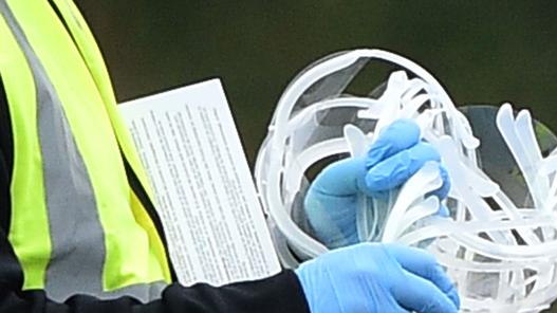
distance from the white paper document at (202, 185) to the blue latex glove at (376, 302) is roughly 38 cm
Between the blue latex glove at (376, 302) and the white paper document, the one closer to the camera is the blue latex glove.
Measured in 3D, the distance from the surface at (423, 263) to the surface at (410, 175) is 13 cm.
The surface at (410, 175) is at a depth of 192 cm.
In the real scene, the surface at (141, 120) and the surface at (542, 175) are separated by 45 cm, point to point.
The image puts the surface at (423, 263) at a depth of 182 cm.
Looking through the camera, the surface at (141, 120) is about 212 cm away.
